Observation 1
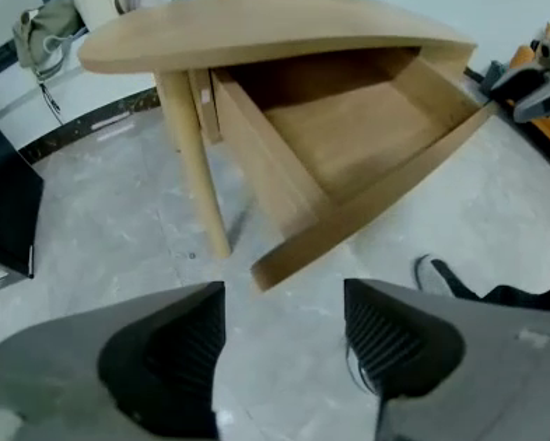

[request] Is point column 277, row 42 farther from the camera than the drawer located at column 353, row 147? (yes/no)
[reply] no
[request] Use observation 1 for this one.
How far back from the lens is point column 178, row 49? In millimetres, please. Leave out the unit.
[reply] 118
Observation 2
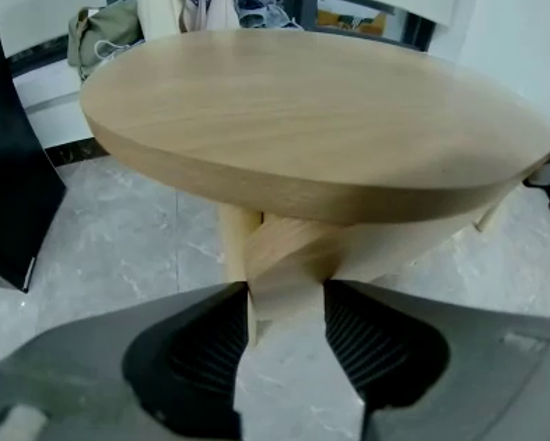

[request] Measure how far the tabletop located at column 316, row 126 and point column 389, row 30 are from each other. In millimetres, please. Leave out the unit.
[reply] 1829
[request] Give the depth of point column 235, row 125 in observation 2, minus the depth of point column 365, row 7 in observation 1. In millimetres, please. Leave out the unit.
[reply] -232
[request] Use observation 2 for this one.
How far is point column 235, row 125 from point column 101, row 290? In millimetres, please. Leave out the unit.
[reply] 588
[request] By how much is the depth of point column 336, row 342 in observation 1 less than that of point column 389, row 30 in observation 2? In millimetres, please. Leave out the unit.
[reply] 588
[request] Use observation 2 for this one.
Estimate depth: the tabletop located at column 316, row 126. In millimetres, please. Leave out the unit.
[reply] 70
